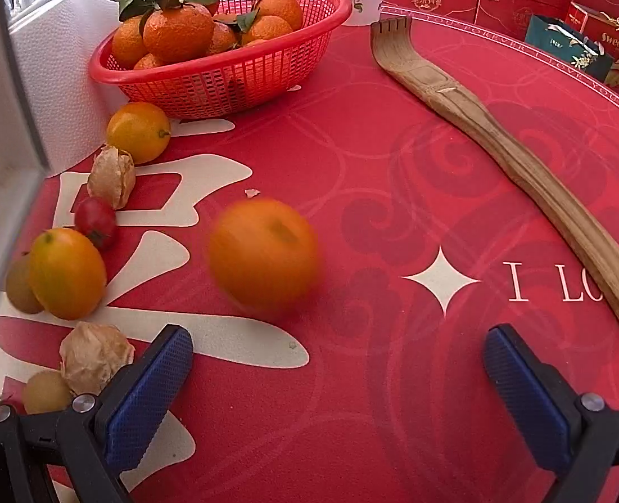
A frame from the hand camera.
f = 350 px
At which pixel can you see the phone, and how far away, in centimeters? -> I can't spot any phone.
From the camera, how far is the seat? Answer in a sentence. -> I can't see the seat here.
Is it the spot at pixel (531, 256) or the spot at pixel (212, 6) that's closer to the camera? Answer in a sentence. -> The spot at pixel (531, 256) is in front.
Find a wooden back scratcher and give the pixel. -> (542, 196)
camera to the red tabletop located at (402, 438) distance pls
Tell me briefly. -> Approximately 9.6 cm.
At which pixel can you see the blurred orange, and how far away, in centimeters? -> (264, 255), 9.9 cm
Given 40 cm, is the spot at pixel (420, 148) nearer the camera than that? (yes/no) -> Yes
